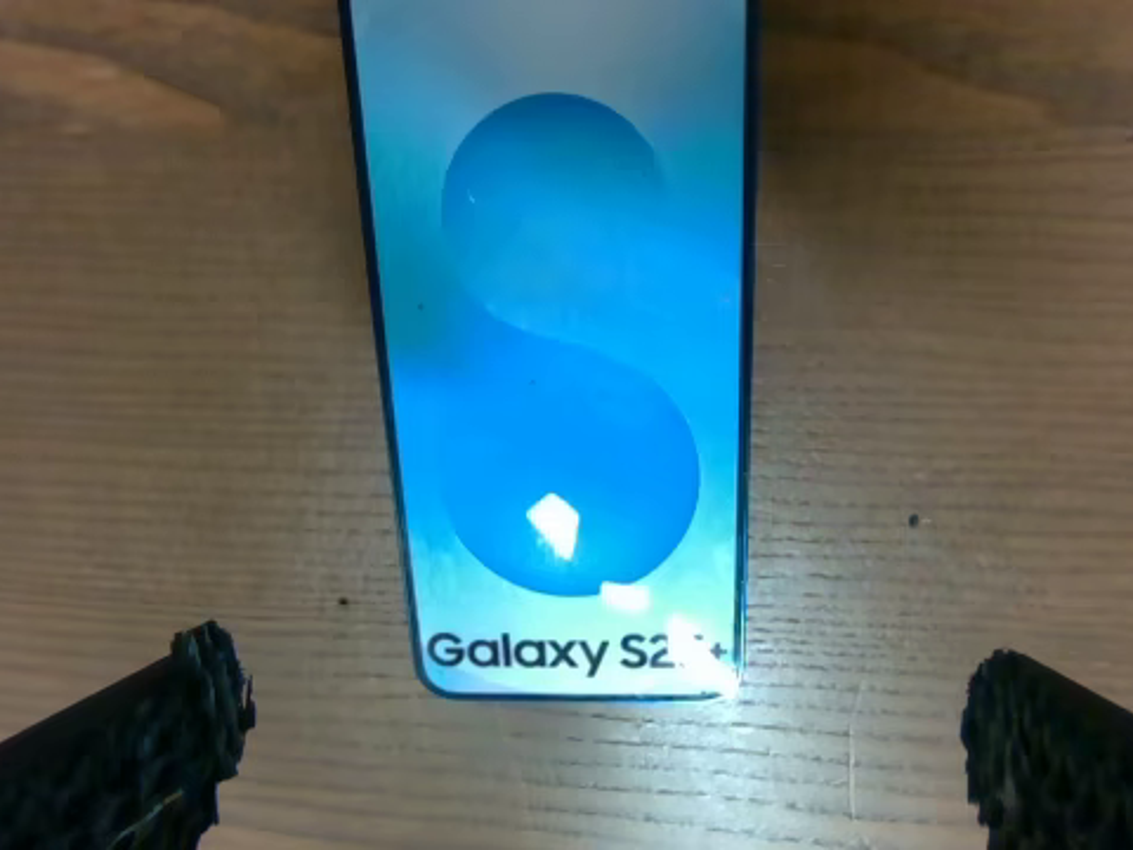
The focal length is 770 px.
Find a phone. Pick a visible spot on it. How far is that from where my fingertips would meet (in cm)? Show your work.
Where the fingertips would meet: pixel (595, 697), depth ≈ 9.5 cm
Phone: pixel (553, 114), depth ≈ 13.9 cm
Ahead = object depth − fingertip depth = 13.9 − 9.5 = 4.4 cm
Right of the fingertips ≈ -0.8 cm
Down from the fingertips ≈ -9.0 cm
Distance = √(ahead² + right² + down²) = √(4.4² + (-0.8)² + (-9.0)²) = 10.0 cm
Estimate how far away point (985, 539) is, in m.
0.170
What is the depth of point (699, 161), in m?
0.140
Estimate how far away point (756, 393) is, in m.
0.162
